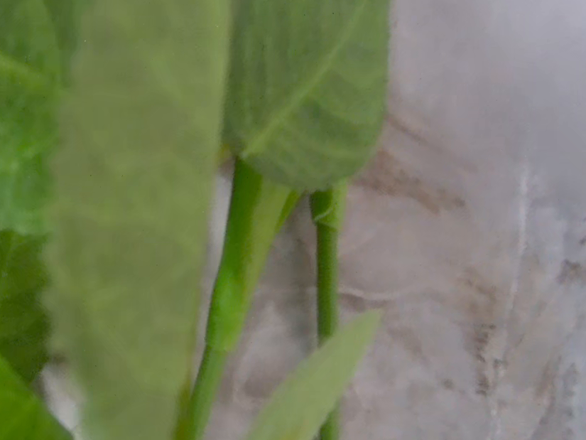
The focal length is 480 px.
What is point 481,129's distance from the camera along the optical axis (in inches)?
5.94

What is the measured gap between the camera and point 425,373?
14.3cm

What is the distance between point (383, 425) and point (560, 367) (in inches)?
2.50

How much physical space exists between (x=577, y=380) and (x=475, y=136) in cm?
8.0

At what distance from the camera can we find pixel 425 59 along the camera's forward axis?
141 millimetres

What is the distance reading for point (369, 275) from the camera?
0.134m

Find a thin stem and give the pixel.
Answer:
(199, 402)

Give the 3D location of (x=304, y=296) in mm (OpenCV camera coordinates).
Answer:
(2, 18, 124)

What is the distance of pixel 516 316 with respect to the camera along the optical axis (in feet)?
0.521

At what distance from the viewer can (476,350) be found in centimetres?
15.2

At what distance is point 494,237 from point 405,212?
31 mm

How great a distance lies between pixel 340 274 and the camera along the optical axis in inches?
5.09

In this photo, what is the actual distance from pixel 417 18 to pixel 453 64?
15 millimetres

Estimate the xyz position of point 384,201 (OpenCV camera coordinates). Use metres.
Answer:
(0.021, -0.004, 0.136)

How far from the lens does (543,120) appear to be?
0.162 meters
